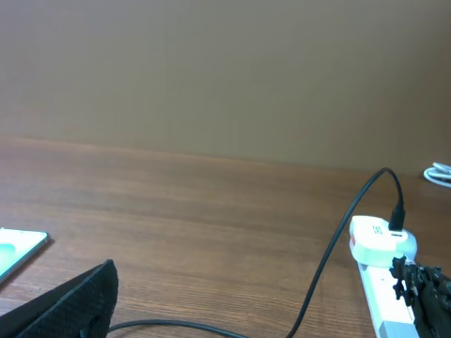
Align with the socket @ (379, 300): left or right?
right
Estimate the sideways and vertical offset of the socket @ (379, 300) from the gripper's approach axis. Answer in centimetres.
right by 11.2 centimetres and down by 17.3 centimetres
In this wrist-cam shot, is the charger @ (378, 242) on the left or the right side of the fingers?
right
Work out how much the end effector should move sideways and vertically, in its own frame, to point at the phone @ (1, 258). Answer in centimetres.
left by 28.5 centimetres and down by 15.3 centimetres
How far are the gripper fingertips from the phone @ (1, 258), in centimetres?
approx. 37.1 centimetres
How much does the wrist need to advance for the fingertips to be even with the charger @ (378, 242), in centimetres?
approx. 19.7 centimetres
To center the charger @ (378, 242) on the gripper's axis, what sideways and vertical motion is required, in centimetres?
right by 12.2 centimetres and down by 14.0 centimetres
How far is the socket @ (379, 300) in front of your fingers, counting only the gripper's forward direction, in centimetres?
approx. 14.8 centimetres
